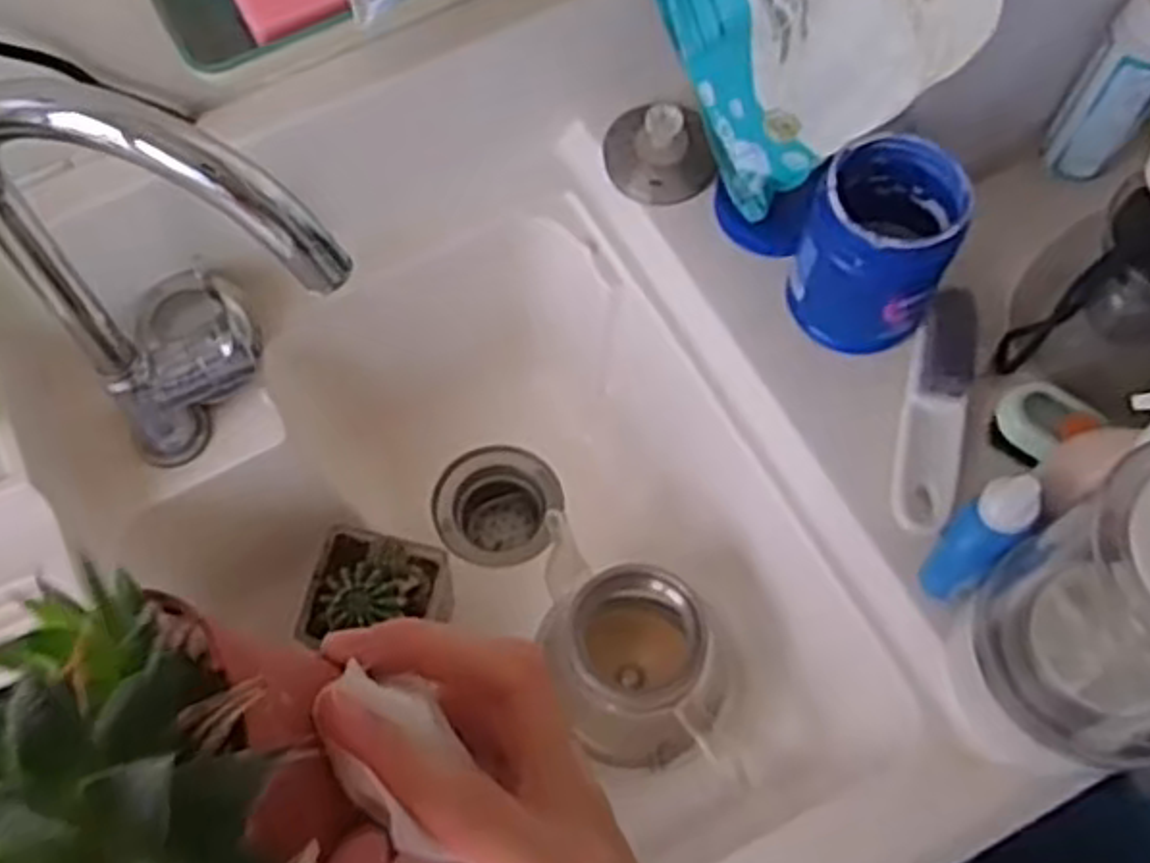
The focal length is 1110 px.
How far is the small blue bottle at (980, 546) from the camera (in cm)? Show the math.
Edges: (1037, 477), (925, 595)
Actual size across the line of sight ~ 9.1 cm
Size in the image = sqrt((1037 - 925)**2 + (595 - 477)**2) = 163 px
Depth = focal length * actual size / size in the image = 1110 * 9.1 / 163 = 62.0 cm
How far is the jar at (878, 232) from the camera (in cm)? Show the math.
Edges: (925, 139), (821, 347)
Actual size across the line of sight ~ 14.5 cm
Size in the image = sqrt((925 - 821)**2 + (347 - 139)**2) = 233 px
Depth = focal length * actual size / size in the image = 1110 * 14.5 / 233 = 69.1 cm
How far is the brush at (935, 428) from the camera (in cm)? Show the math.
Edges: (955, 287), (916, 538)
Actual size across the line of sight ~ 16.1 cm
Size in the image = sqrt((955 - 916)**2 + (538 - 287)**2) = 254 px
Depth = focal length * actual size / size in the image = 1110 * 16.1 / 254 = 70.4 cm
